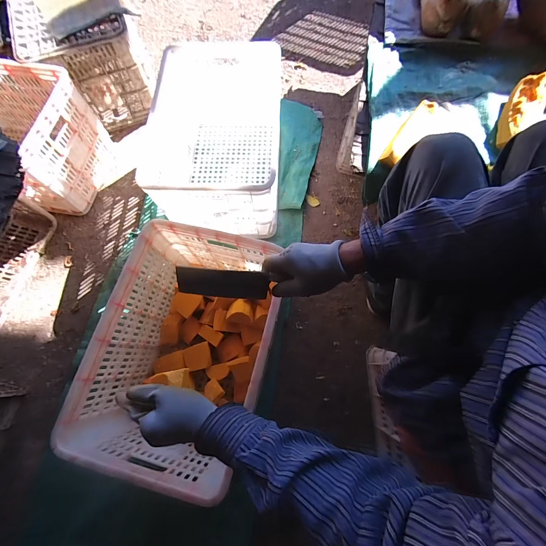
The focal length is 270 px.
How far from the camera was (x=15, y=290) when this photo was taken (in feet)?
2.943

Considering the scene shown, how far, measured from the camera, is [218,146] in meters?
1.061

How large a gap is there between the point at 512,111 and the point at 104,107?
1.285m

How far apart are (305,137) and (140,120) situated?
0.688 meters

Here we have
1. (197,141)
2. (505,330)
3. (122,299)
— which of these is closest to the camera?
(505,330)

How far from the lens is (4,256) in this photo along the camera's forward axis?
0.922 metres

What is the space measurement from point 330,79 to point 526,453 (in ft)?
4.568

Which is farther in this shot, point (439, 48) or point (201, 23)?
point (201, 23)

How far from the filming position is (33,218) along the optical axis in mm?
965

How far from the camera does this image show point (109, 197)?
3.336 ft

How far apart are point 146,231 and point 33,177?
470mm

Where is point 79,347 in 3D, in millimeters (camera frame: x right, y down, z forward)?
(-592, 229, 837)

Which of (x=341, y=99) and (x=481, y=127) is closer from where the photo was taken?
(x=481, y=127)

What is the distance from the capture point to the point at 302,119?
3.549ft

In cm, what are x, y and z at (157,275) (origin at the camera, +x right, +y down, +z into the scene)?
(-31.0, 0.7, 73.6)

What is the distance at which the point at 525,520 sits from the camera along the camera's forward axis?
13.7 centimetres

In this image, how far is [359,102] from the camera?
0.732m

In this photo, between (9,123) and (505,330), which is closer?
(505,330)

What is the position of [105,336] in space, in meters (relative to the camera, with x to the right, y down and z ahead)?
(-0.365, 0.139, 0.597)

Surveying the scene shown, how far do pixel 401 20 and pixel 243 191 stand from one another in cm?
71.9

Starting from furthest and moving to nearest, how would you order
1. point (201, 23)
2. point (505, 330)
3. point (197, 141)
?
point (201, 23) → point (197, 141) → point (505, 330)

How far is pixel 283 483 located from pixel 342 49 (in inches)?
62.34

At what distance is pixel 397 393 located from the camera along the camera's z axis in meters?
0.381
